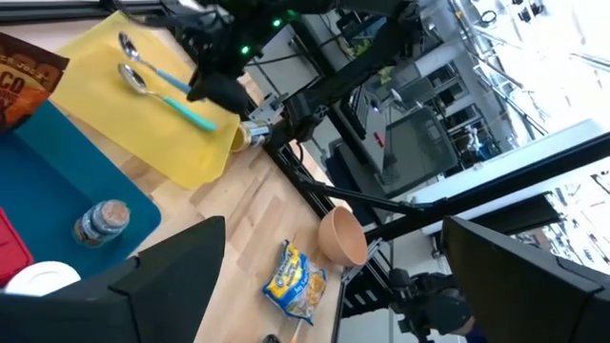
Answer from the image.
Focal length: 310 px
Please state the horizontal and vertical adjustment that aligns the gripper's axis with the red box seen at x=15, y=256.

left by 23.7 centimeters and down by 8.6 centimeters

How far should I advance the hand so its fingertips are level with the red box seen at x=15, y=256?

approx. 10.4 centimeters

